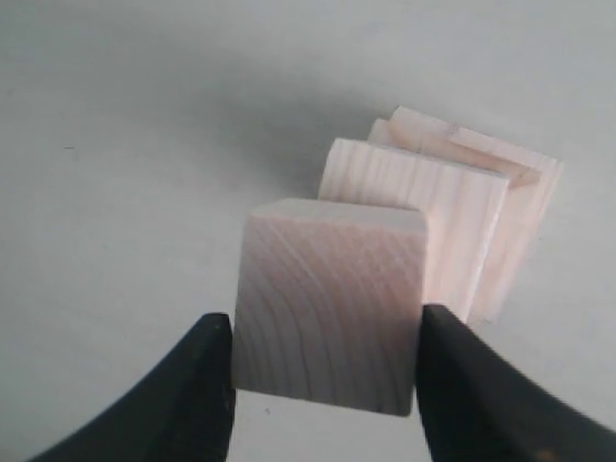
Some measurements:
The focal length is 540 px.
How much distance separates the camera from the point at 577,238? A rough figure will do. 31cm.
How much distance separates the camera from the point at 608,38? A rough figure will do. 29cm.
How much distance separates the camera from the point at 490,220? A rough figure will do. 14cm.
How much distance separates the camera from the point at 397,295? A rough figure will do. 11cm.
